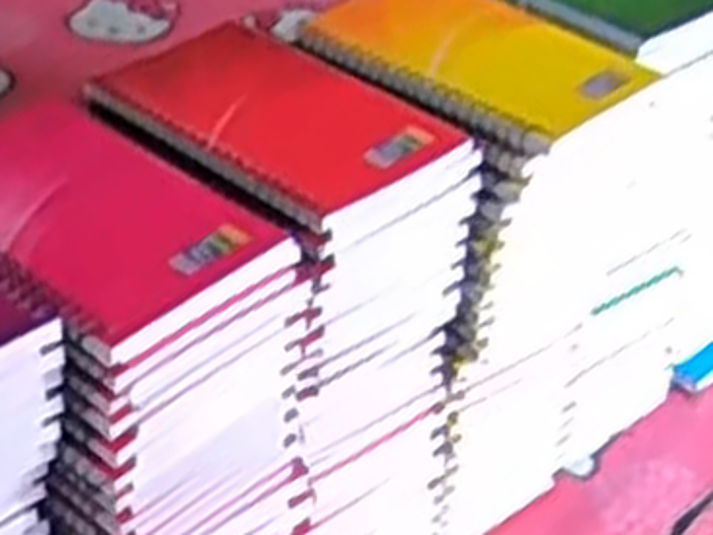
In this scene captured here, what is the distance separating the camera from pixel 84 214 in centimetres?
53.3

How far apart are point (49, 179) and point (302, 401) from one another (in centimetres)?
13.5

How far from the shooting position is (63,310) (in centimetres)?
49.4

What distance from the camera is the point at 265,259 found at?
1.720 ft

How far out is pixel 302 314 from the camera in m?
0.560

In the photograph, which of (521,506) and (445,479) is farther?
(521,506)

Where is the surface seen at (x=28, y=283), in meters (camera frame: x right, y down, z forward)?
(-0.107, 0.005, 0.494)

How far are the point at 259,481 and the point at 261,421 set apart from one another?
2.8 cm

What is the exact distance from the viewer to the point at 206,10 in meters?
1.232

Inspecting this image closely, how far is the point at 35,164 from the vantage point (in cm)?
55.2

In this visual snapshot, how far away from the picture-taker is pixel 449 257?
627 mm

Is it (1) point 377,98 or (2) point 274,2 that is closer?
(1) point 377,98

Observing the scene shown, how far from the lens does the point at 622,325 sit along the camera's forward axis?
0.797 metres

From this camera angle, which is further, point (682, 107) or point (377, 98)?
point (682, 107)

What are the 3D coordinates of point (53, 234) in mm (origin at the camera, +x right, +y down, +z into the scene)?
(-104, -11, 521)

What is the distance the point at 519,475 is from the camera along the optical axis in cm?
78.3

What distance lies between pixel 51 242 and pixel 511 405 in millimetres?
286

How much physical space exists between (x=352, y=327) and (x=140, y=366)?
0.405 feet

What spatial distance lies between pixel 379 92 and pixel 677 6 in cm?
18.5

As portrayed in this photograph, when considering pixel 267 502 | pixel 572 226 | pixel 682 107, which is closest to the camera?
pixel 267 502

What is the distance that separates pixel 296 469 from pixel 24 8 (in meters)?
0.738

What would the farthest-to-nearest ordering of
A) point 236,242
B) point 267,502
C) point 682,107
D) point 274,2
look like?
point 274,2 → point 682,107 → point 267,502 → point 236,242

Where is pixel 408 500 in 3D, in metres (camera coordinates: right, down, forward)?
(0.024, 0.106, 0.704)
